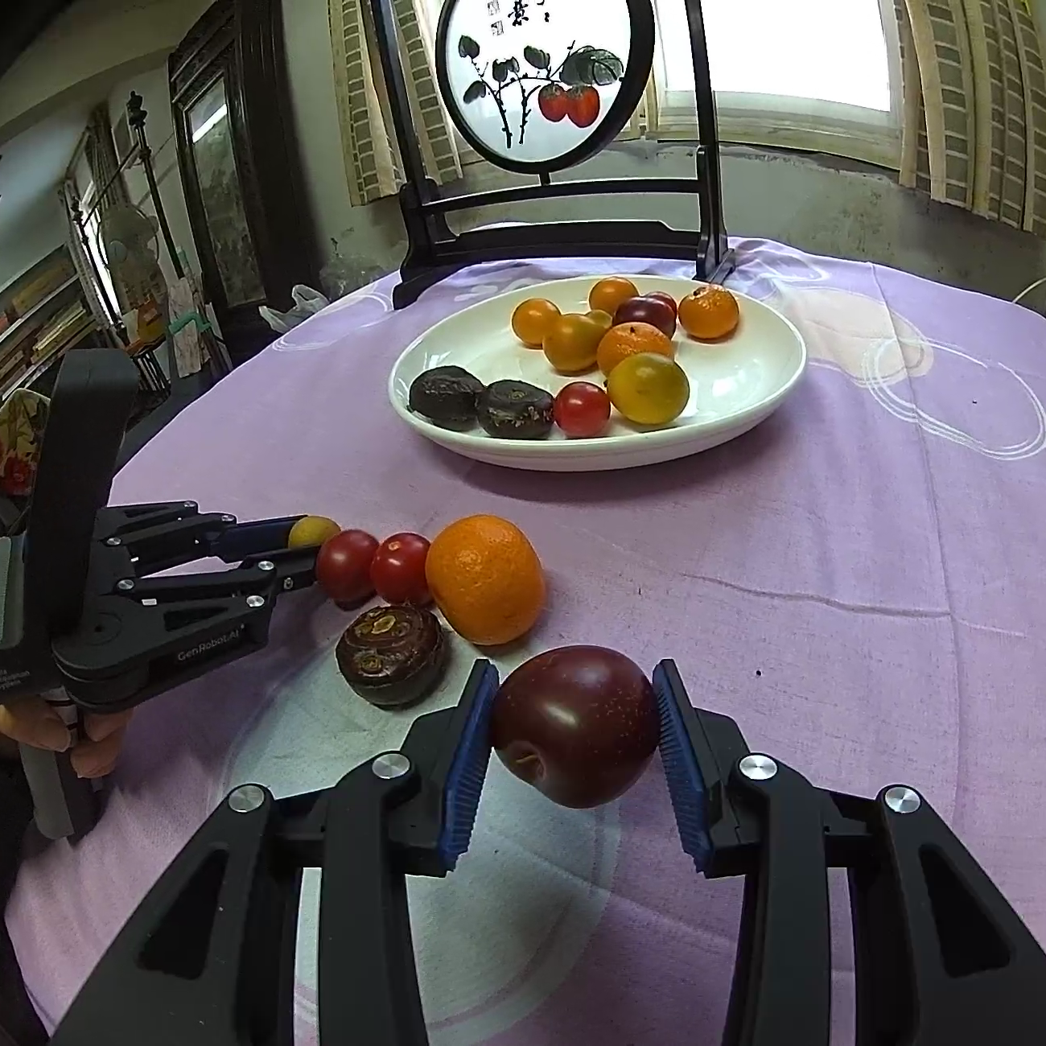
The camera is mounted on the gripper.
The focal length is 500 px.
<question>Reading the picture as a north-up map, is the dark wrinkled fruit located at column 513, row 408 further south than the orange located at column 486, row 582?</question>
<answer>no</answer>
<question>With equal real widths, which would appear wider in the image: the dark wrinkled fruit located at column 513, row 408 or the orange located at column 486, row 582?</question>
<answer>the orange</answer>
